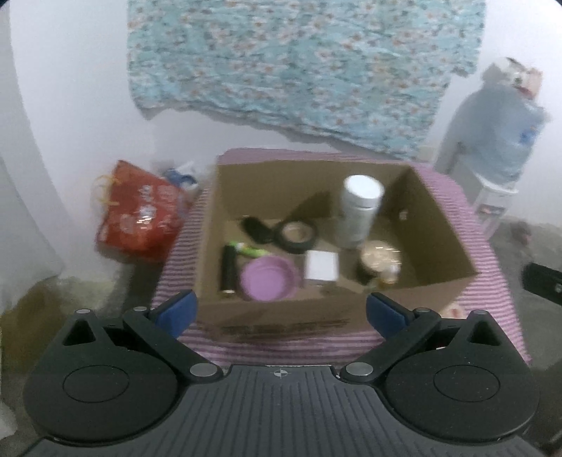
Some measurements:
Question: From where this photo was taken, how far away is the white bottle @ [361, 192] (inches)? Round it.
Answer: 12 in.

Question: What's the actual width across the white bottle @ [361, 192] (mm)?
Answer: 48 mm.

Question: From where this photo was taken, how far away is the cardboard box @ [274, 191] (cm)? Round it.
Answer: 38 cm.

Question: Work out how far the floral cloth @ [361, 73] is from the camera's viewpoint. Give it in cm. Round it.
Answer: 77 cm.

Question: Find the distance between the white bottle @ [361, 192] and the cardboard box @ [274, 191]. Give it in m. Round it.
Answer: 0.13 m.

